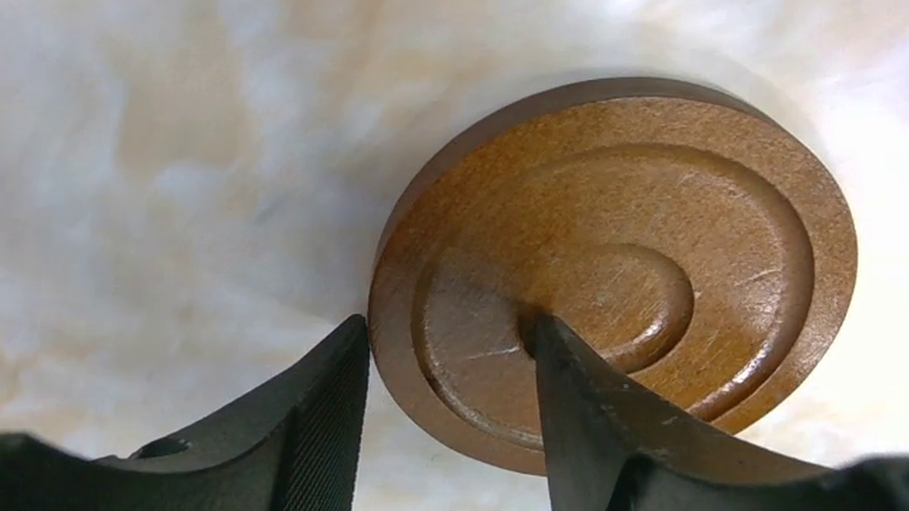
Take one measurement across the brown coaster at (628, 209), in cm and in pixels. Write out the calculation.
True span ≈ 10.7 cm
Opposite edges: (371, 319), (849, 215)
Span in the image = √((849 - 371)² + (319 - 215)²) = 489 px
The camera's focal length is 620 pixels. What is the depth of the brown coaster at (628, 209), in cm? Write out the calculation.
Depth = focal length × true span / span in the image = 620 × 10.7 / 489 = 13.6 cm
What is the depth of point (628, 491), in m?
0.072
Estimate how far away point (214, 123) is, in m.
0.123
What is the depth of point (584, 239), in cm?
13.3
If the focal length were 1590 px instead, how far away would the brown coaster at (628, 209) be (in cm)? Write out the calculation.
Depth = focal length × true span / span in the image = 1590 × 10.7 / 489 = 34.8 cm
